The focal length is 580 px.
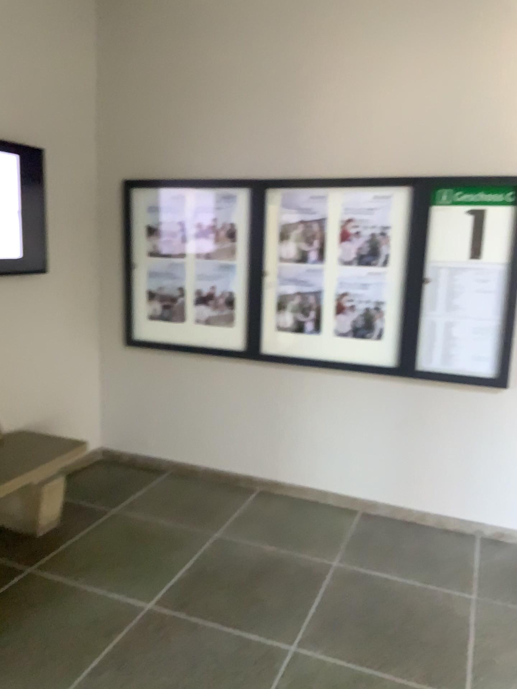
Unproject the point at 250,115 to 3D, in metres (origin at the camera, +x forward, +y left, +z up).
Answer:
(3.53, 0.04, 1.34)

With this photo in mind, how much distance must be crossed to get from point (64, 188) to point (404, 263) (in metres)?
2.18

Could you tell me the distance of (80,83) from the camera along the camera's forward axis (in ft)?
12.4

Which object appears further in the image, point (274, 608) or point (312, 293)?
point (312, 293)

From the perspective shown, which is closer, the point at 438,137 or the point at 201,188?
the point at 438,137

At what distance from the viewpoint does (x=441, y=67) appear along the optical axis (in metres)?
3.09

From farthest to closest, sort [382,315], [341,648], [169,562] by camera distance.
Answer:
1. [382,315]
2. [169,562]
3. [341,648]

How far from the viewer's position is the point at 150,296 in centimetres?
400

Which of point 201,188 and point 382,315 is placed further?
point 201,188

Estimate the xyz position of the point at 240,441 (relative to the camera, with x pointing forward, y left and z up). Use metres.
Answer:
(3.88, 0.12, -0.70)

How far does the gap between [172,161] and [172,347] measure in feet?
4.02

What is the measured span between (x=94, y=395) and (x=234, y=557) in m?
1.80

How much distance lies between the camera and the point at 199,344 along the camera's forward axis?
3875mm

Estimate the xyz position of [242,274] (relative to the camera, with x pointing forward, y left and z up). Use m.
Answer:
(3.69, 0.10, 0.40)

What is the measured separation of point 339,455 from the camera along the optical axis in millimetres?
3637

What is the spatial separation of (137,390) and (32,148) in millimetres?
1726

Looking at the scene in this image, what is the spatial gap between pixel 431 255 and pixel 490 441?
3.62 ft

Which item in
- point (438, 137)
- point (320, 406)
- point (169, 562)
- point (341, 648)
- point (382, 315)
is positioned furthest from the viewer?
point (320, 406)

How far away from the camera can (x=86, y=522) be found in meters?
3.29

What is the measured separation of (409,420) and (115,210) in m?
2.39

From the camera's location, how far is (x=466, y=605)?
8.81 ft

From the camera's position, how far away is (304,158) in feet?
11.3

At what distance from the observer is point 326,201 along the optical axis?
11.2 ft
